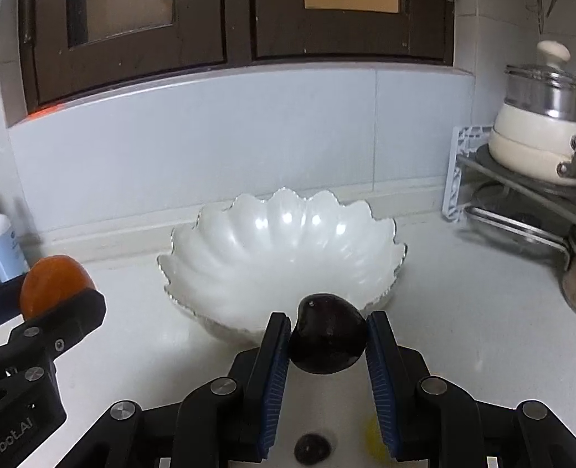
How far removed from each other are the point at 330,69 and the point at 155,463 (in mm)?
490

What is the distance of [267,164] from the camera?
1.657 feet

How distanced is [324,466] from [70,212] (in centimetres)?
51.2

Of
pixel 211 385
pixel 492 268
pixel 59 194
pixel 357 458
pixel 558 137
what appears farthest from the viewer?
pixel 59 194

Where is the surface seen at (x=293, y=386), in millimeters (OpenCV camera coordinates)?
(2, 144, 302)

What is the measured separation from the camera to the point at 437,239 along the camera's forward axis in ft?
1.638

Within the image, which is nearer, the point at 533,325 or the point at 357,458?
the point at 357,458

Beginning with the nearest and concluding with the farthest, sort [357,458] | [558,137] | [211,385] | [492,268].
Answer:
[211,385], [357,458], [558,137], [492,268]

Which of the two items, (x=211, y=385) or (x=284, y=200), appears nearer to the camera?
(x=211, y=385)

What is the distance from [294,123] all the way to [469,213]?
0.921ft

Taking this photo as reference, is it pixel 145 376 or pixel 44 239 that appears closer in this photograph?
pixel 145 376

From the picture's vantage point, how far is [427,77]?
0.468 metres

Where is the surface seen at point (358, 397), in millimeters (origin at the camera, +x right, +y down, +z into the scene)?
(61, 150, 282)

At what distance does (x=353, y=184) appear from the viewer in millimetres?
545

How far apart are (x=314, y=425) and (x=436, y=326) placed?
178 millimetres

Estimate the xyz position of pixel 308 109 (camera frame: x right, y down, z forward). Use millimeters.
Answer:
(27, -181, 473)

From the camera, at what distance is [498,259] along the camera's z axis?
439mm

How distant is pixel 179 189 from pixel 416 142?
1.270 feet

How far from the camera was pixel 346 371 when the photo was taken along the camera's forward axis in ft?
1.017

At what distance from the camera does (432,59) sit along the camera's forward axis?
519 millimetres

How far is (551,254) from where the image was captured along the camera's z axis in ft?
1.414

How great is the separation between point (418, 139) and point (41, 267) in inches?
21.32

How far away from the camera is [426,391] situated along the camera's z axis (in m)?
0.073
